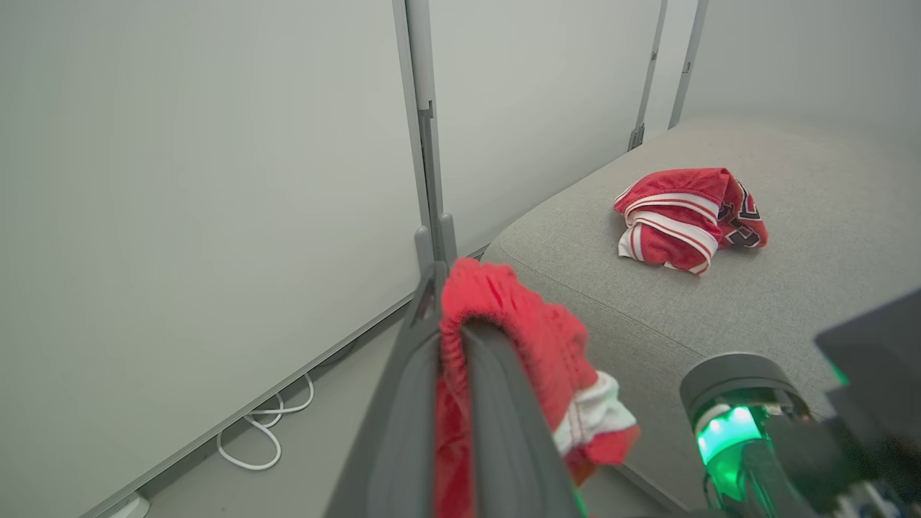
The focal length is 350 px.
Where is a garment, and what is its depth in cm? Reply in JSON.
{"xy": [688, 211], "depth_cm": 40.9}
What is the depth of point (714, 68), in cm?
114.7
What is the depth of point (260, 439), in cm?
65.2
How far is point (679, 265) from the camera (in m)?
0.42
